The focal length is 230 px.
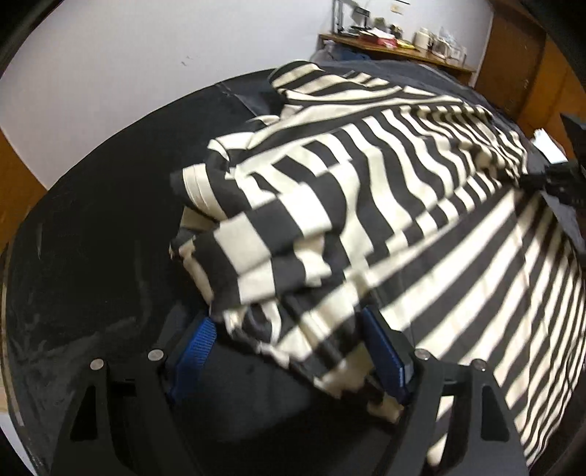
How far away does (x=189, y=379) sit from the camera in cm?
7.3

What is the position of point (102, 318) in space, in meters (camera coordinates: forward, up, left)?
(0.118, -0.050, 0.137)

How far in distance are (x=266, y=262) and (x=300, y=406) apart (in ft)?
0.253

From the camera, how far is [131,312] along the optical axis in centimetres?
12.1

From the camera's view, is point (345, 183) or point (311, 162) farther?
point (311, 162)

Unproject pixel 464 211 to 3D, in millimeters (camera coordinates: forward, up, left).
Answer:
(142, 31, -144)

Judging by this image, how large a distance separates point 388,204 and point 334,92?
15.8 centimetres

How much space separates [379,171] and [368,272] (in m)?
0.072

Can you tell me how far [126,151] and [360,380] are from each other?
0.333 m

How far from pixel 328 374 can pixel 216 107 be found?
30.3cm

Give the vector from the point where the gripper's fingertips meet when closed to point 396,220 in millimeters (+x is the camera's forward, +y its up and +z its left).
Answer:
(4, 53, -70)

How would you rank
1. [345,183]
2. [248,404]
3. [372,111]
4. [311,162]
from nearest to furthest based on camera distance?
[248,404] → [345,183] → [311,162] → [372,111]

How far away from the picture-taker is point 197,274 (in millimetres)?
110

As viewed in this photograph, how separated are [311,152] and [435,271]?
0.396ft

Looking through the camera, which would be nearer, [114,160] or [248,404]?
[248,404]

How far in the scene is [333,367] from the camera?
0.098 metres

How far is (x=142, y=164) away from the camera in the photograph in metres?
0.195

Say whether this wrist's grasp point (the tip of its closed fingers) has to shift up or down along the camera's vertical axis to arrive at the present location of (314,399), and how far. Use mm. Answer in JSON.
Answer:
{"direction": "down", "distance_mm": 42}

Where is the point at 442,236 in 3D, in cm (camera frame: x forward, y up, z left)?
(13.1, 0.9, -10.7)

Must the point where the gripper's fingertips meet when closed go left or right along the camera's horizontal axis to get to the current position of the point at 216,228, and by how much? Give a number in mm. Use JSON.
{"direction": "left", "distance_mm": 35}

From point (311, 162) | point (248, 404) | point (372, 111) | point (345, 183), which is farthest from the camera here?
point (372, 111)

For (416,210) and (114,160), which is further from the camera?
(114,160)

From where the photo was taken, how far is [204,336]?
0.097 meters

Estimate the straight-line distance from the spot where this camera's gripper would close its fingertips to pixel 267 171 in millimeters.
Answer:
93

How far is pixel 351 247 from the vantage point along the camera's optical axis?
0.125 meters

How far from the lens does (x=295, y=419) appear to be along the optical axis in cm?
9.2

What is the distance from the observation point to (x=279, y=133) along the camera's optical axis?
170mm
